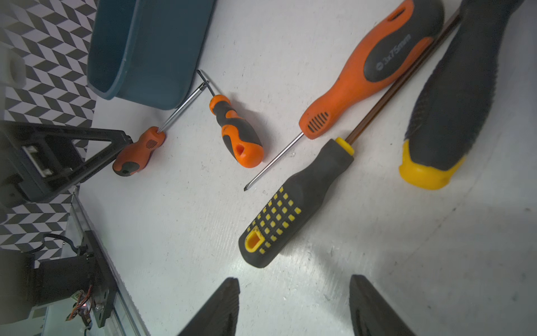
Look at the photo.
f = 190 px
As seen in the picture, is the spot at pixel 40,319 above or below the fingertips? The spot at pixel 40,319 appears below the fingertips in the picture.
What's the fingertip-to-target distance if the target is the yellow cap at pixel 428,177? My estimate: 77 millimeters.
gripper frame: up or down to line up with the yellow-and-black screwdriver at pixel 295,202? Move up.
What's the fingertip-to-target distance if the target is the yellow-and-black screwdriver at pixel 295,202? My estimate: 39 millimeters.
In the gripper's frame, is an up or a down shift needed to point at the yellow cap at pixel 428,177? You'd move up.
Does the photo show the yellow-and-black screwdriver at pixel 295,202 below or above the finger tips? In the photo, the yellow-and-black screwdriver at pixel 295,202 is above the finger tips.
